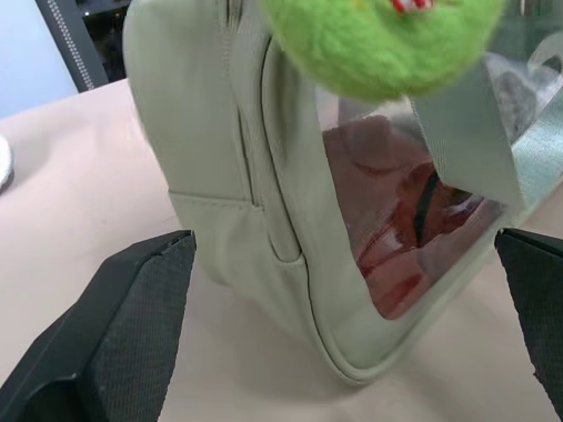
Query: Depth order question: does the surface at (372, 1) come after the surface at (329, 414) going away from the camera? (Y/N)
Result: N
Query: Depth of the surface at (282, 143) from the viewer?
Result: Around 11.4 centimetres
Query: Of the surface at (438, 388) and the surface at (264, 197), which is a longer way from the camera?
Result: The surface at (438, 388)
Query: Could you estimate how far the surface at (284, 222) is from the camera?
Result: Around 12.5 centimetres
